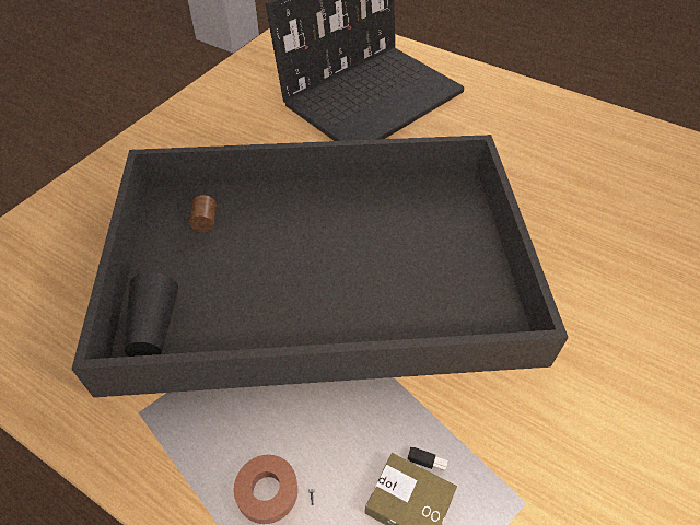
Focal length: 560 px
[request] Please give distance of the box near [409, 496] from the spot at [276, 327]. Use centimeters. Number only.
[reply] 28.9
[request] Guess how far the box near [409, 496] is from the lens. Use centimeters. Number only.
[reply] 61.4
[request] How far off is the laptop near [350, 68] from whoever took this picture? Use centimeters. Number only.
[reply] 117.4
